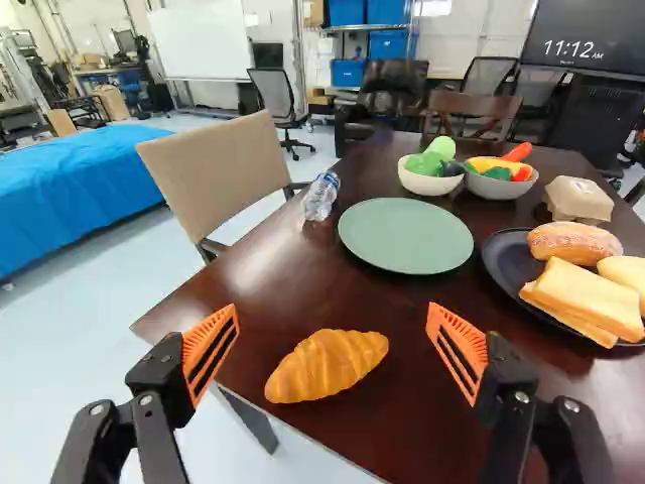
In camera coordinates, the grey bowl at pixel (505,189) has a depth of 552 mm.
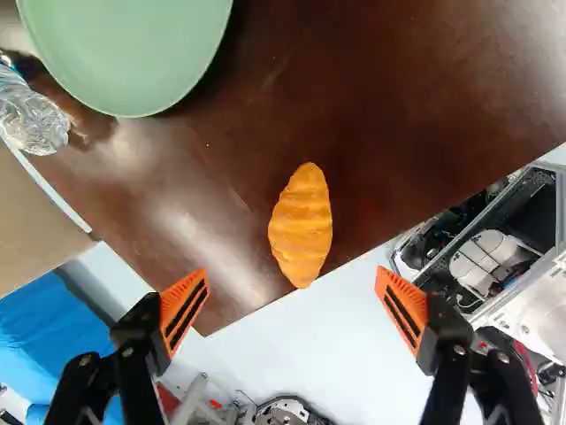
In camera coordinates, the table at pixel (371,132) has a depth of 199 mm.
